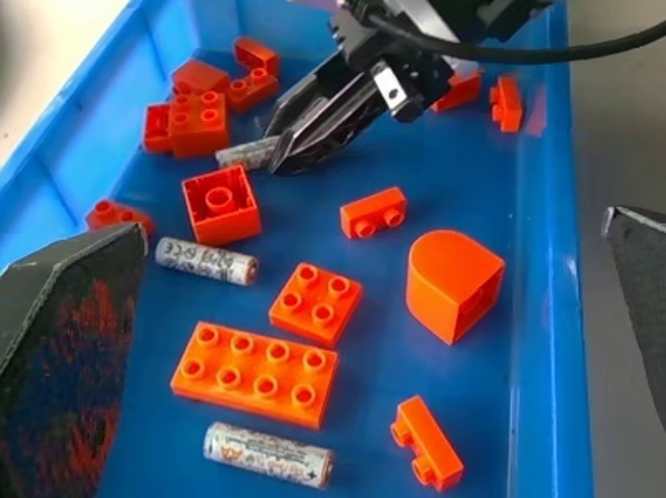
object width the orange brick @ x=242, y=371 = 2.9 cm
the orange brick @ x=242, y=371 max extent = 5.8 cm
